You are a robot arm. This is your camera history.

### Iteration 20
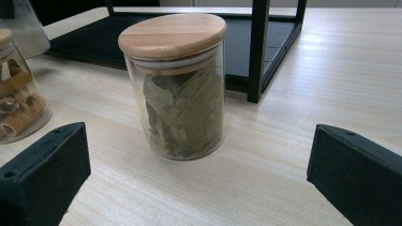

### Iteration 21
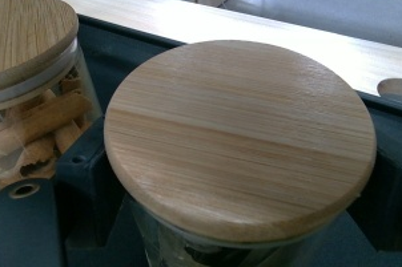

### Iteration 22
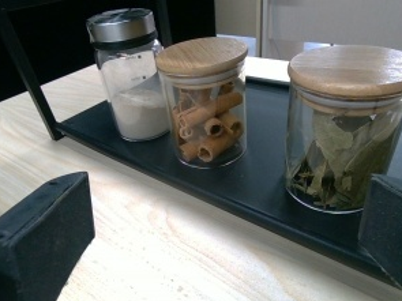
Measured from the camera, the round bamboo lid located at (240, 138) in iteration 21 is 6.7 cm away.
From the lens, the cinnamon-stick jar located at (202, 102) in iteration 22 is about 20.4 cm away.
